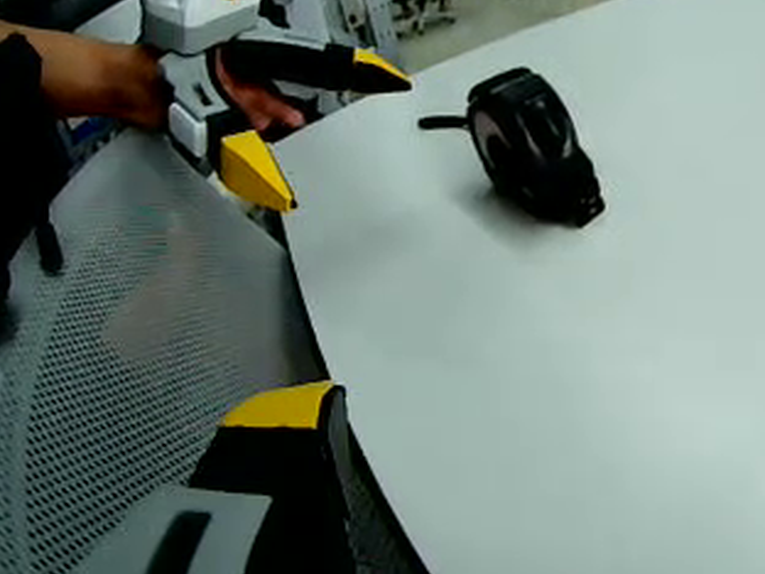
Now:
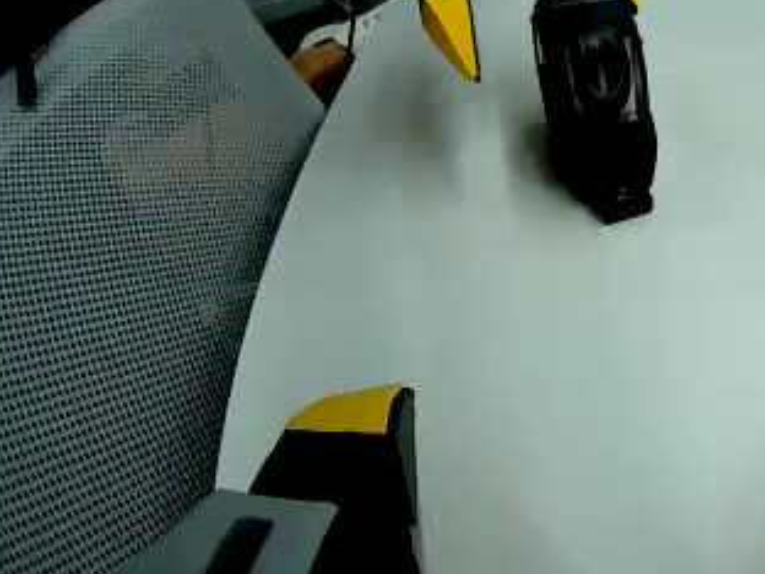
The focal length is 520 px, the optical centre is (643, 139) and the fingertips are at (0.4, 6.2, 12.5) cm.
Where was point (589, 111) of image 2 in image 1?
[546, 152]
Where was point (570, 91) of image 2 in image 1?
[527, 143]
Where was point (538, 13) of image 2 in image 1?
[478, 100]
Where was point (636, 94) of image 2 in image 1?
[569, 133]
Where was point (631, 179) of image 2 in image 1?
[583, 192]
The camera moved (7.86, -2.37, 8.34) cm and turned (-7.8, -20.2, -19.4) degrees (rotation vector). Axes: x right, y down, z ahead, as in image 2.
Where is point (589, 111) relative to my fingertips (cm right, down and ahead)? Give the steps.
Same point in image 1: (546, 152)
Lens distortion: small
With the camera's turn undone = (546, 152) rotated by (7.8, 20.2, 19.4) degrees = (741, 80)
Shift in x = 741 - 589 = 152 px
Pixels from centre = 741 - 643 = 98 px
Depth = (focal length × move right - pixels from centre × move ahead) / shift = (520 × 7.86 - 98 × 8.34) / 152 = (4087.2 - 817.32) / 152 = 3269.88 / 152 = 21.5 cm
Right of the camera = (x - centre x) × depth / focal length = (589 - 643) × 21.5 / 520 = -2.2 cm
Down from the camera = (y - centre y) × depth / focal length = (111 - 139) × 21.5 / 520 = -1.2 cm
Offset = (right, down, depth) - fingertips = (-2.2, -1.2, 21.5) - (0.4, 6.2, 12.5) = (-2.6, -7.4, 9.0) cm
If I closed now, would that point be between the fingertips? no
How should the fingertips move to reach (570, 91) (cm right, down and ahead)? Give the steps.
Same point in image 1: (527, 143)
Lens distortion: small
With the camera's turn undone = (527, 143) rotated by (7.8, 20.2, 19.4) degrees = (726, 65)
Shift in x = 726 - 570 = 156 px
Pixels from centre = 726 - 643 = 83 px
Depth = (focal length × move right - pixels from centre × move ahead) / shift = (520 × 7.86 - 83 × 8.34) / 156 = (4087.2 - 692.22) / 156 = 3394.98 / 156 = 21.8 cm
Right of the camera = (x - centre x) × depth / focal length = (570 - 643) × 21.8 / 520 = -3.1 cm
Down from the camera = (y - centre y) × depth / focal length = (91 - 139) × 21.8 / 520 = -2.0 cm
Offset = (right, down, depth) - fingertips = (-3.1, -2.0, 21.8) - (0.4, 6.2, 12.5) = (-3.5, -8.2, 9.3) cm
If I closed now, would that point be between the fingertips? no
